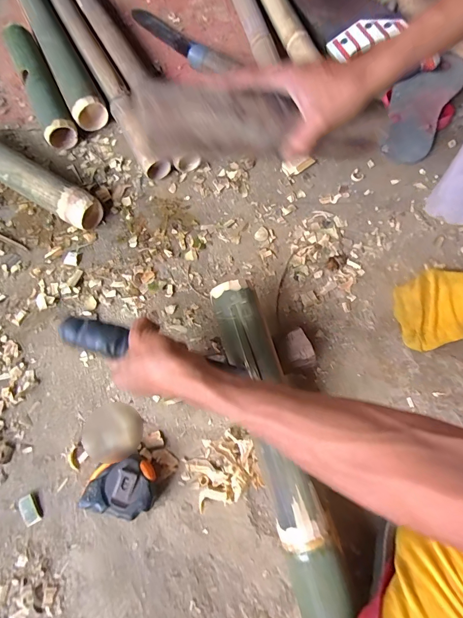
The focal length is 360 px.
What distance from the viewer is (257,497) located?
1.305 feet

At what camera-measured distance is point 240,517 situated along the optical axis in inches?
15.41

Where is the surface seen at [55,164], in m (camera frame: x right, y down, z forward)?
(-0.279, -0.229, 0.532)

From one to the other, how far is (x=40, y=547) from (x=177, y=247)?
37.1 centimetres

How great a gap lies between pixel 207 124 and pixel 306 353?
261mm

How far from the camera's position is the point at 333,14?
0.573m

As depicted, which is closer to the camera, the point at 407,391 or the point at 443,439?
the point at 443,439

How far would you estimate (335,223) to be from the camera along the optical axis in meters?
0.503

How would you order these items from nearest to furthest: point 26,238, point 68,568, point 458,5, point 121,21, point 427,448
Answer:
point 427,448 → point 458,5 → point 68,568 → point 26,238 → point 121,21

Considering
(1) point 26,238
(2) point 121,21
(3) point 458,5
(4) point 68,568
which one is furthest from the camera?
(2) point 121,21

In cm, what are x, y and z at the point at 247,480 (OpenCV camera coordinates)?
(1.7, 18.2, 39.8)

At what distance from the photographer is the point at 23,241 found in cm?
48.6

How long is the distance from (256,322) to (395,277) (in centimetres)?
21.9

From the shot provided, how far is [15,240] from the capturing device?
486 mm

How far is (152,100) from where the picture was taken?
32.2 cm

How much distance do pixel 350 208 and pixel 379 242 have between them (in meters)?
0.064

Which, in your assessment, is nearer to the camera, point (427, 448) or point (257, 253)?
point (427, 448)

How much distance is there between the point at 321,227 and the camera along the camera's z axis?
1.643ft

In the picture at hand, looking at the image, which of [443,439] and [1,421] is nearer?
[443,439]

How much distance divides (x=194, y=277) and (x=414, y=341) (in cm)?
27.9

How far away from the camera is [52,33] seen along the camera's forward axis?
0.552m

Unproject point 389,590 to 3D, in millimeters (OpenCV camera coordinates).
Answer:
(127, 226, 314)

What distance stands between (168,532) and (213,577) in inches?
2.36
